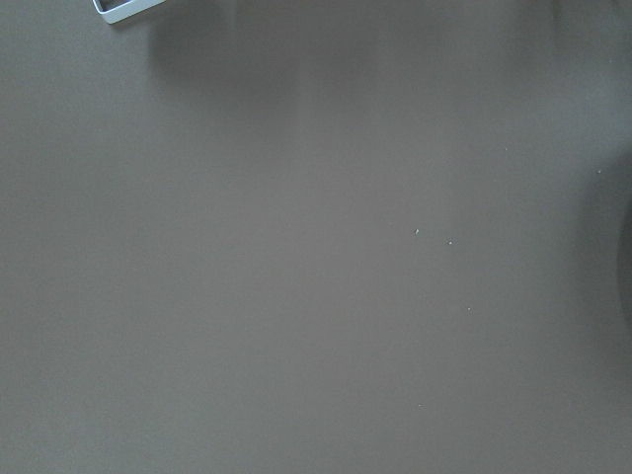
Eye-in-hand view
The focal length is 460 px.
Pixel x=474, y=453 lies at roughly 34 cm from the camera.
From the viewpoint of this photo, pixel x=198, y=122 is 36 cm away.
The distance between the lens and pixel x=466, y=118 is 36 cm.
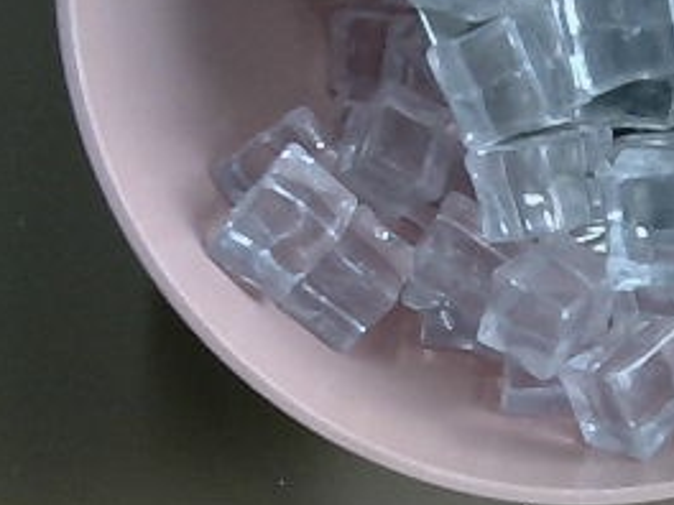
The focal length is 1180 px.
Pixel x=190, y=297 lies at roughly 24 cm from the camera.
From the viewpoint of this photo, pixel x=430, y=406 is 27 cm away.
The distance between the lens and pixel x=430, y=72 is 27 cm.
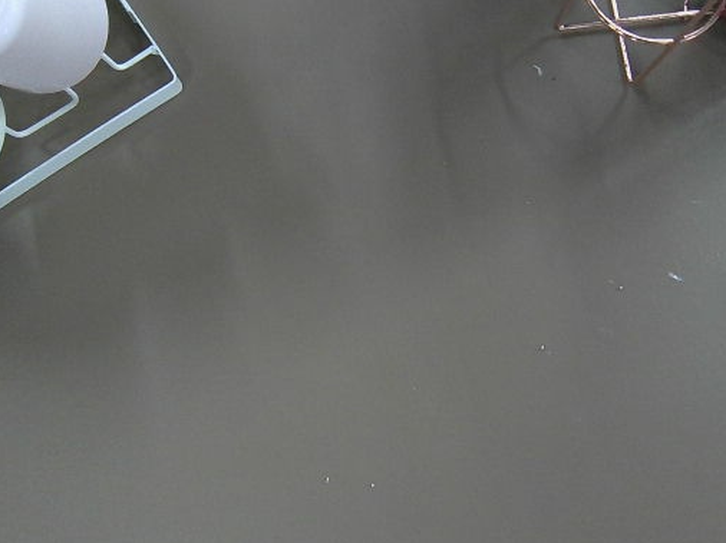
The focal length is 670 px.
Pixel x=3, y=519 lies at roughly 39 cm from the camera.
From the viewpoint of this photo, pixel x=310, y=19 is 44 cm away.
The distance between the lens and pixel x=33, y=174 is 42 cm.
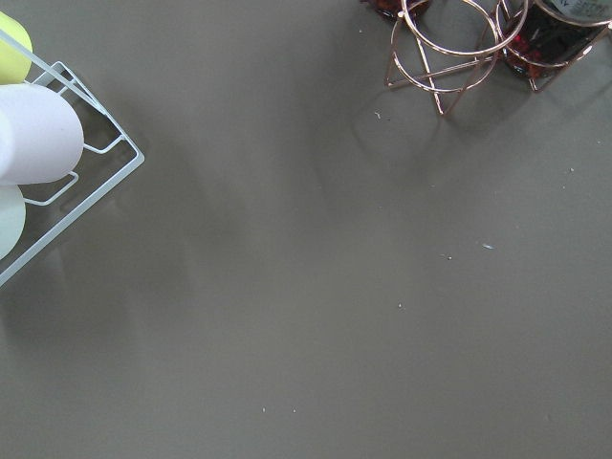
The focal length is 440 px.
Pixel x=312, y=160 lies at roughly 42 cm from the camera.
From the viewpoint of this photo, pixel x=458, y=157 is 41 cm away.
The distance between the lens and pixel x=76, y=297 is 42 cm.
